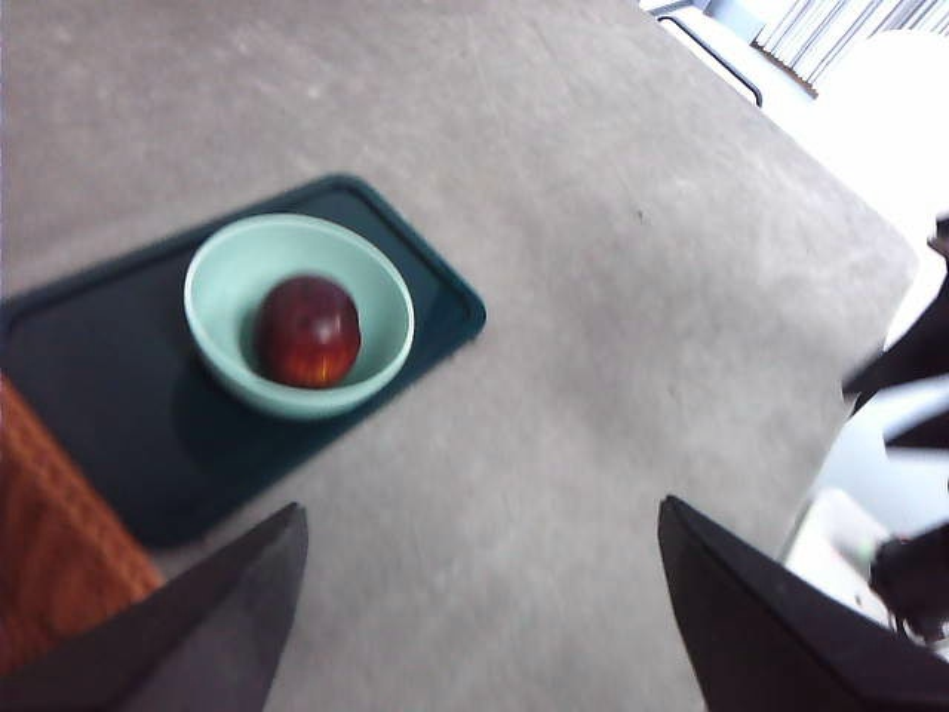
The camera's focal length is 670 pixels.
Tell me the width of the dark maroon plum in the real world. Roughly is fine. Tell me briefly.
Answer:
Something like 0.05 m.
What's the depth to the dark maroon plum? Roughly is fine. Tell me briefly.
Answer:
Depth: 0.36 m.
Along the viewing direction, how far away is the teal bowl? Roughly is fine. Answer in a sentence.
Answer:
I'd estimate 0.39 m.
